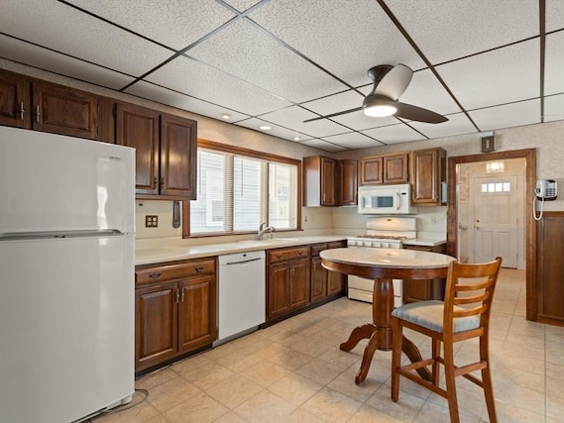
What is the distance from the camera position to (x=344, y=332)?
10.6 ft

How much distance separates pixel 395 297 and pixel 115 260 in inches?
134

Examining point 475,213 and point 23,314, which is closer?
point 23,314

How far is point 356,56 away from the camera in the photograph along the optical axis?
2087mm

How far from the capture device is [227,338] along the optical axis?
10.0 ft

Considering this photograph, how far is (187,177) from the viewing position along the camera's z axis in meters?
2.99

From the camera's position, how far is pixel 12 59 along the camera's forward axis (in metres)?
2.25

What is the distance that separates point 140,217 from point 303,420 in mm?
2230

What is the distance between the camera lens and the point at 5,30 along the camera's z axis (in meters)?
1.87

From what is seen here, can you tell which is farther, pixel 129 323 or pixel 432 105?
pixel 432 105

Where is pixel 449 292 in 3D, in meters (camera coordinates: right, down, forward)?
(0.97, 0.47, 1.70)

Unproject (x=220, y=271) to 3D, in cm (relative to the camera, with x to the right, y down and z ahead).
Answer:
(-58, 58, 291)

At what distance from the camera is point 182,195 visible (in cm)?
296

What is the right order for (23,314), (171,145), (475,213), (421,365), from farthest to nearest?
(475,213), (171,145), (421,365), (23,314)

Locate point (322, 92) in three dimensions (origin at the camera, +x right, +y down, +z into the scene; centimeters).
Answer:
(37, -108, 274)

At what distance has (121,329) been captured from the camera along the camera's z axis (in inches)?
79.4

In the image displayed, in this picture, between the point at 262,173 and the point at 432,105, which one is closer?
the point at 432,105

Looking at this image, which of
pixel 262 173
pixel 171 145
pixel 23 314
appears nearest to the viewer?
pixel 23 314

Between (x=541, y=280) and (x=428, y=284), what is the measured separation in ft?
4.02

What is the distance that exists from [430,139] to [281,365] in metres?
3.68

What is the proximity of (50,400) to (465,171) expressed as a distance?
7.97 m

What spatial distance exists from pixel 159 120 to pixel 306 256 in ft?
7.53

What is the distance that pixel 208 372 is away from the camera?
2.47 metres
